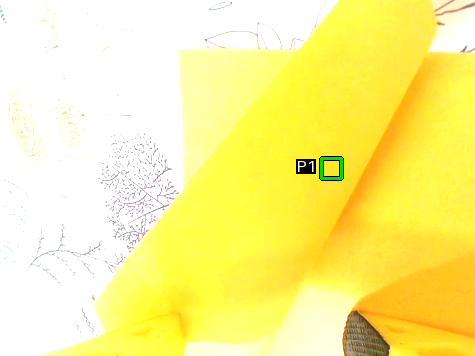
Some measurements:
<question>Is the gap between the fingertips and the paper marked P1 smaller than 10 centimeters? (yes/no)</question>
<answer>Yes</answer>
